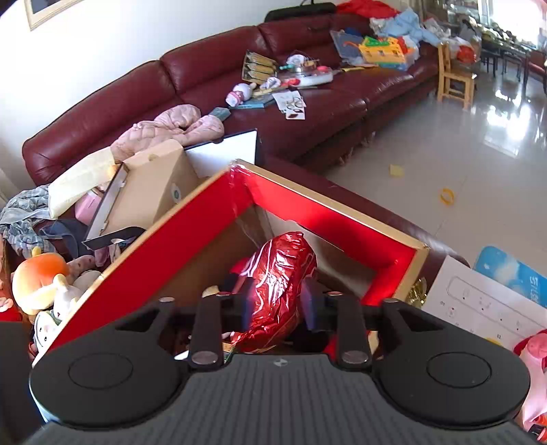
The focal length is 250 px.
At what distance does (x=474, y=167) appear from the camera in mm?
1258

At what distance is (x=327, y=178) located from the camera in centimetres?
139.8

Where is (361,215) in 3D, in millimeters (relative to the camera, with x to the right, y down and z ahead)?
(79, -7, 247)

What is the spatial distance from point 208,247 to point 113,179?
20.66 inches

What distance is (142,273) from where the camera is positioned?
0.287 m

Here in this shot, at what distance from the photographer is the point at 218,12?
1.217 metres

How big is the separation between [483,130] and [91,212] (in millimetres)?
2567

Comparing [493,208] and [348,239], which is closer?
[348,239]

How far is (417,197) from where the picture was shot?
1190 mm

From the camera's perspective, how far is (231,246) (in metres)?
0.379

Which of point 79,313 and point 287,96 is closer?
point 79,313

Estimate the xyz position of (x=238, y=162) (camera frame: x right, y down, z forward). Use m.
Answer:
(-0.057, -0.079, 0.328)

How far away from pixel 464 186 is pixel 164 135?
1.579 meters

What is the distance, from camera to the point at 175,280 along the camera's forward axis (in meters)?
0.328

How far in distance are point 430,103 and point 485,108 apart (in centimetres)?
67.8

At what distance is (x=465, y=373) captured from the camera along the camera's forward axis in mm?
41

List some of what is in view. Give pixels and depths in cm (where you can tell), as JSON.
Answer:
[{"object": "balloon", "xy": [277, 284]}, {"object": "wooden chair", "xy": [455, 75], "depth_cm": 164.7}, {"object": "brown carton", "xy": [150, 185], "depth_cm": 59.6}, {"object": "box", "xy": [153, 246], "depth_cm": 28.9}, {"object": "dark red sofa", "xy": [308, 103], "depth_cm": 112.8}, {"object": "orange plush", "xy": [37, 281]}]

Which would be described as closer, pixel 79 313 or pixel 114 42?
pixel 79 313
